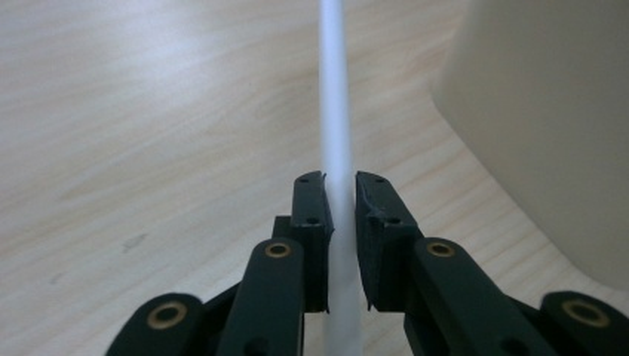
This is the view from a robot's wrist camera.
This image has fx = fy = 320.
Question: Give me the direct distance from the spot at pixel 223,114 to the white straw near 336,111. [cm]
Answer: Roughly 7.8 centimeters.

Question: Say the depth of the spot at pixel 352,46. [cm]
Answer: Roughly 20.0 centimeters.

Question: If I'm looking through this camera, how far away is the spot at pixel 340,233 (cm)?
Answer: Roughly 9.8 centimeters.

